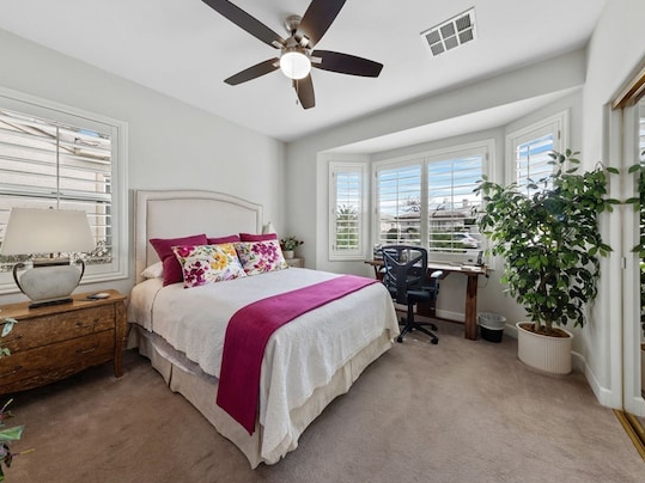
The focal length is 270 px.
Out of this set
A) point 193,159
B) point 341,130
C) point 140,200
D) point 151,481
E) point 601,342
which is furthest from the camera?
point 341,130

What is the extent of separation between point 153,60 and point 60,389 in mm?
2845

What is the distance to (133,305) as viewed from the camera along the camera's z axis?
2507 millimetres

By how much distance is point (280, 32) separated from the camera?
2068mm

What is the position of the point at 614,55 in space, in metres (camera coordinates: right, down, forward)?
(1.88, -1.20, 1.78)

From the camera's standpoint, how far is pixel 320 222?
4325 mm

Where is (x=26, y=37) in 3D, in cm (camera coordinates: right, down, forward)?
(-237, -164, 205)

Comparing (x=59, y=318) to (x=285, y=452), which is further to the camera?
(x=59, y=318)

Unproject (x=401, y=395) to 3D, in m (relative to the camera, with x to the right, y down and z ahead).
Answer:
(0.59, 1.16, 2.07)

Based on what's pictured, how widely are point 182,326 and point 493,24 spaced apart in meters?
3.19

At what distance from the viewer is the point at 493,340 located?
3029 millimetres

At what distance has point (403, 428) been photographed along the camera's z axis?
1726 mm

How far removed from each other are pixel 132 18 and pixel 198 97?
111 centimetres

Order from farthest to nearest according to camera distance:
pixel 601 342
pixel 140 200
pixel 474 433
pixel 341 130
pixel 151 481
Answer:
pixel 341 130 → pixel 140 200 → pixel 601 342 → pixel 474 433 → pixel 151 481

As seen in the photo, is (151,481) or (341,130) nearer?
(151,481)

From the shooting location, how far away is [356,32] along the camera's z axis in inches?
81.3

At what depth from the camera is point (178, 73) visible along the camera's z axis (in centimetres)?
255

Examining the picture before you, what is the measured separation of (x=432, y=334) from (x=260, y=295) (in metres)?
2.13

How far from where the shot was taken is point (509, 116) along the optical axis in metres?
2.98

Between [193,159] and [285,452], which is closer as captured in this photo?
[285,452]

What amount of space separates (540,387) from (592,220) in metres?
1.36

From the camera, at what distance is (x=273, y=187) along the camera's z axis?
4.45m

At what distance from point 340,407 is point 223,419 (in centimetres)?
79
